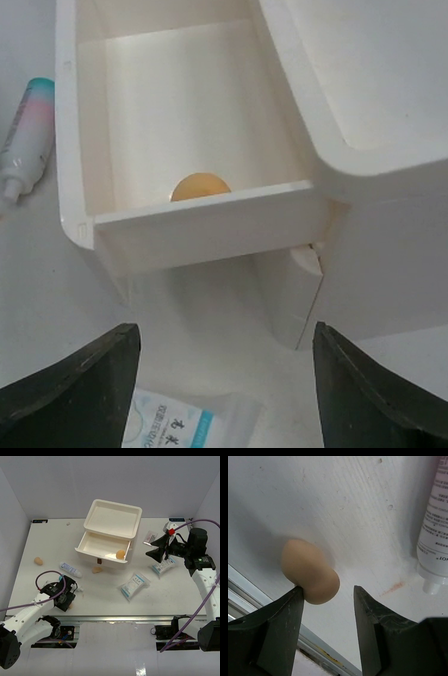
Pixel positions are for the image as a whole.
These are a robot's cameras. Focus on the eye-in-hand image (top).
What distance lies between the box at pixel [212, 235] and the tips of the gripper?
Approximately 12.6 cm

